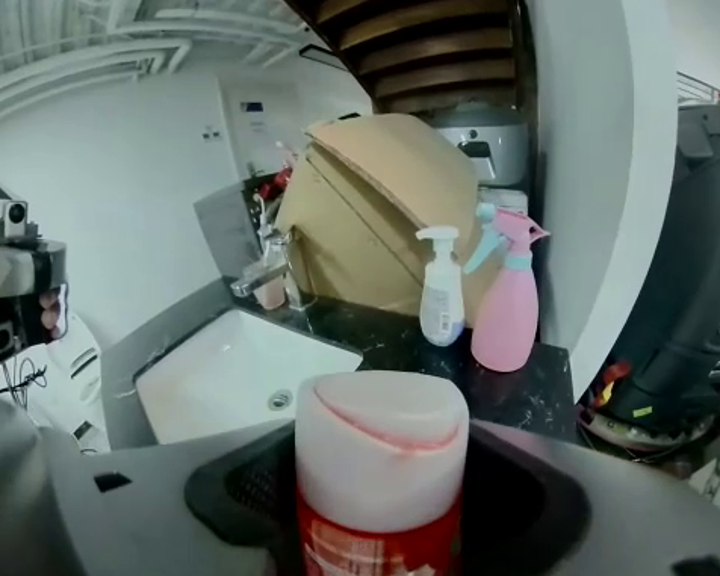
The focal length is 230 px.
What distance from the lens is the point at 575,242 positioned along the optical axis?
1.732 feet

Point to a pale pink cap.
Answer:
(381, 433)

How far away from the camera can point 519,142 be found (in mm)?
876

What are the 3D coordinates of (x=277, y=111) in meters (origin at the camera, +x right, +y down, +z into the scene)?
(-1.006, -2.072, 2.286)

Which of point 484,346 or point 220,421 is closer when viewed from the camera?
point 484,346

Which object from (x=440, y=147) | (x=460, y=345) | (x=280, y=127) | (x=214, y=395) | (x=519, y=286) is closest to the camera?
(x=519, y=286)

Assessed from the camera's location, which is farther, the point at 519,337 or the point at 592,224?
the point at 592,224

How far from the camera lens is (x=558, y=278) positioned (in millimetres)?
673

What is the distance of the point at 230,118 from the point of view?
191.4 cm

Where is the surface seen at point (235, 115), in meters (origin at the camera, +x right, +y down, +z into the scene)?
(-1.319, -1.775, 1.942)

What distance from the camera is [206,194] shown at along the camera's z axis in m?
1.913

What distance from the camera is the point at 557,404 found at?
0.193 meters

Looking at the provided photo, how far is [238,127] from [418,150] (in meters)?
2.555

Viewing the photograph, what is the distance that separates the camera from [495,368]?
10.16 inches

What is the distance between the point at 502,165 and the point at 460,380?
114.0 centimetres

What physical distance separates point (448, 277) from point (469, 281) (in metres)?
0.038

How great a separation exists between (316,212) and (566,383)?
1.480 ft

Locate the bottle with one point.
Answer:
(372,549)

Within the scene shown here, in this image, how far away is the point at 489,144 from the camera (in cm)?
89.9
